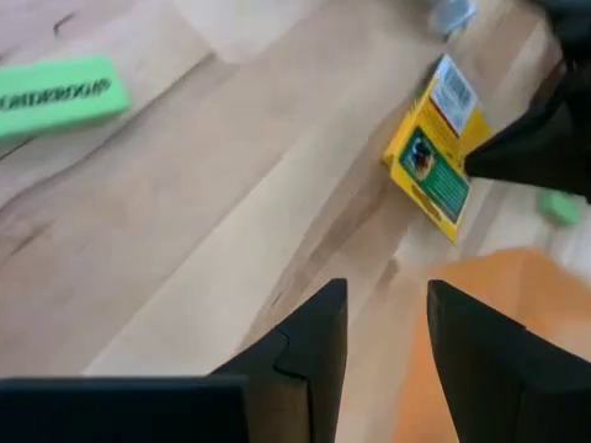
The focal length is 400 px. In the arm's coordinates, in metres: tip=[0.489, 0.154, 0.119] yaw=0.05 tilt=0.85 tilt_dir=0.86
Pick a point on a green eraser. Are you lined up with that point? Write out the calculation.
Green eraser: at (19, 100)
Going straight down, the gripper lands at: (244, 303)
Offset right in the picture ≈ -0.091 m
Offset up in the picture ≈ 0.064 m
Picture right, in the arm's axes = (cos(yaw), sin(yaw)) = (cos(0.05), sin(0.05)) = (0.999, 0.050)
Picture up, in the arm's axes = (-sin(yaw), cos(yaw)) = (-0.050, 0.999)
Move = offset right × picture right + offset up × picture up = -0.091 × (0.999, 0.050) + 0.064 × (-0.050, 0.999) = (-0.094, 0.059) m
Goal = tip + move = (0.489, 0.154) + (-0.094, 0.059) = (0.395, 0.213) m
Distance to move = √((-0.094)² + 0.059²) = 0.111 m
Lined up (within 0.02 m)? 0.111 ≥ 0.02, so no
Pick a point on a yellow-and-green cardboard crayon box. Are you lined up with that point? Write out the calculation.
Yellow-and-green cardboard crayon box: at (445, 128)
Going straight down, the gripper lands at: (244, 303)
Offset right in the picture ≈ 0.126 m
Offset up in the picture ≈ 0.119 m
Picture right, in the arm's axes = (cos(yaw), sin(yaw)) = (cos(0.05), sin(0.05)) = (0.999, 0.050)
Picture up, in the arm's axes = (-sin(yaw), cos(yaw)) = (-0.050, 0.999)
Move = offset right × picture right + offset up × picture up = 0.126 × (0.999, 0.050) + 0.119 × (-0.050, 0.999) = (0.120, 0.125) m
Goal = tip + move = (0.489, 0.154) + (0.120, 0.125) = (0.609, 0.279) m
Distance to move = √(0.120² + 0.125²) = 0.173 m
Lined up (within 0.02 m)? 0.173 ≥ 0.02, so no
